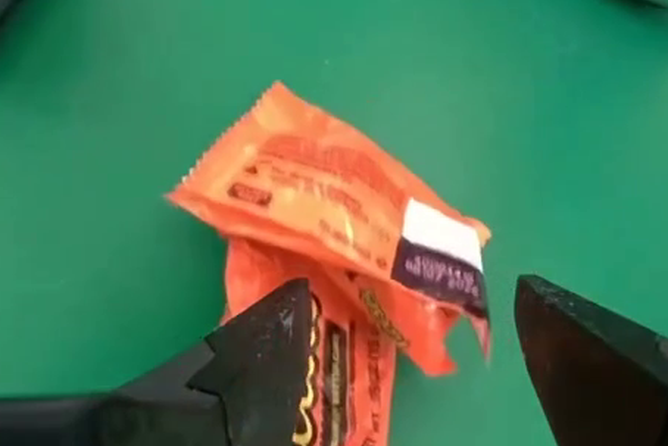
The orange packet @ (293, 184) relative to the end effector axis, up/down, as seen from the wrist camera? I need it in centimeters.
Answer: 2.5 up
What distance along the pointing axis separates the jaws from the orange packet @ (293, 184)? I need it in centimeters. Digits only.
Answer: 1.3
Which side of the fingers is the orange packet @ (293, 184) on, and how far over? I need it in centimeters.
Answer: 2.7 to the left
